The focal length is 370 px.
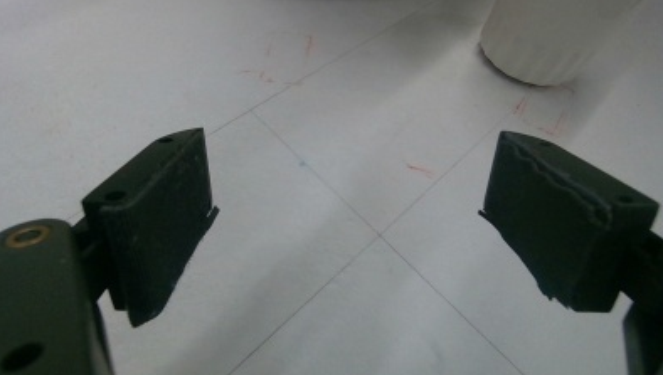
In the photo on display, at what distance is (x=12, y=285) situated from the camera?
0.182ft

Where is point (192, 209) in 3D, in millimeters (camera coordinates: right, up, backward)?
(-35, -6, -92)

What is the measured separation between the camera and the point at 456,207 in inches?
6.70

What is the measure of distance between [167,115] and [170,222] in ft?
0.39

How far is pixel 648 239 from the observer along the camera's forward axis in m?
0.07

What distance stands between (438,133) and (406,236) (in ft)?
0.21

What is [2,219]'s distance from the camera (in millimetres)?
145

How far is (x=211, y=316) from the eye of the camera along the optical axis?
0.14m

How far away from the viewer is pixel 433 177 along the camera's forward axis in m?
0.18

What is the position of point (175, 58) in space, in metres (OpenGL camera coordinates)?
(-0.087, 0.073, -0.202)

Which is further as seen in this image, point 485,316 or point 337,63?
point 337,63

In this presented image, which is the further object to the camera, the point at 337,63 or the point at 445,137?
the point at 337,63

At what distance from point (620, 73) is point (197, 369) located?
0.932 ft

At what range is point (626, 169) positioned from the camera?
0.19 m

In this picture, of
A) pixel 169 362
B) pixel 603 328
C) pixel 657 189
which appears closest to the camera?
pixel 169 362

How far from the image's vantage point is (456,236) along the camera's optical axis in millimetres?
163

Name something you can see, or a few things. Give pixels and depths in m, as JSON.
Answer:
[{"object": "cup", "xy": [559, 27], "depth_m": 0.180}]

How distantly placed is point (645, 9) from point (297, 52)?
26.1cm
